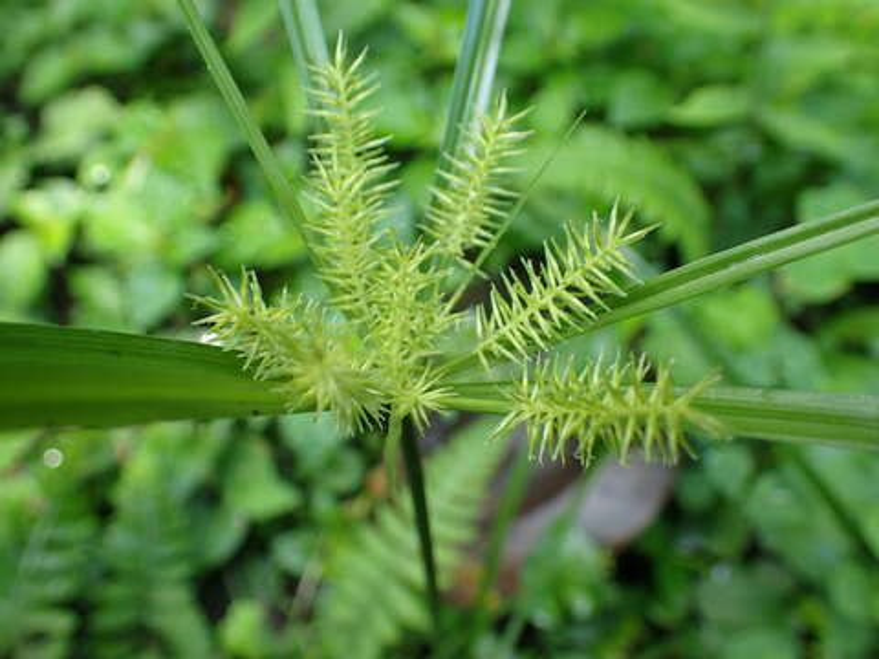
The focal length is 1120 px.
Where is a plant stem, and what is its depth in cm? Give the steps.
Pixel: (418, 509)
Endpoints: (394, 410), (438, 639)
Span in pixels = √((438 - 394)² + (639 - 410)²) = 233 px
Physical span ≈ 2.4 cm
Distance = focal length × physical span / span in pixels = 1120 × 2.4 / 233 = 11.5 cm
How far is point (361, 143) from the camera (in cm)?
10.5
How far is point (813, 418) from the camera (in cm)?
9.4
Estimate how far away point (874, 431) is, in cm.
9.1
